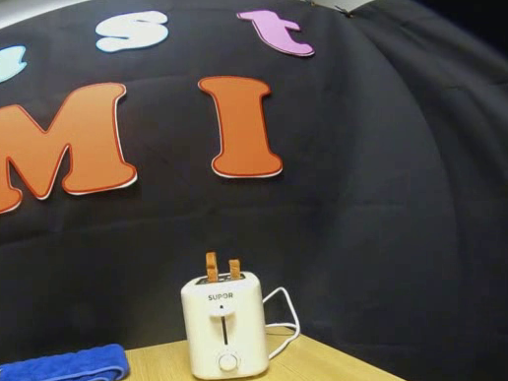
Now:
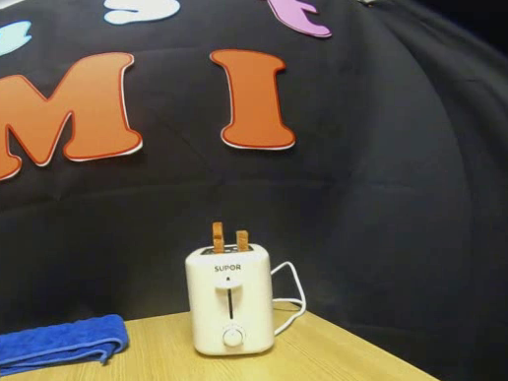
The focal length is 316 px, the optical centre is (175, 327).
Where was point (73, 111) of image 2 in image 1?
[70, 144]
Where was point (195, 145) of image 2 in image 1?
[187, 176]
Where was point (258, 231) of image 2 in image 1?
[250, 259]
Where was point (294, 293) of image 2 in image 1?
[288, 318]
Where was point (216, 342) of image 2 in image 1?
[212, 367]
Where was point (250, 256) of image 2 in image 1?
[242, 284]
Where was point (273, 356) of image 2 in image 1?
[268, 379]
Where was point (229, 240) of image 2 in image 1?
[223, 269]
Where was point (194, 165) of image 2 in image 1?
[187, 197]
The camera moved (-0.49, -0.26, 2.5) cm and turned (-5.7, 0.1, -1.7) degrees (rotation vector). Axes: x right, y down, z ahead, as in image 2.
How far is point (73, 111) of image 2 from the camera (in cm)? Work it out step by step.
Same point in image 1: (70, 144)
Lens distortion: too large to triangulate
Estimated depth ≈ 52.7 cm
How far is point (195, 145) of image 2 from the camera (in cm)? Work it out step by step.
Same point in image 1: (187, 176)
Lens distortion: too large to triangulate
Estimated depth ≈ 59.5 cm
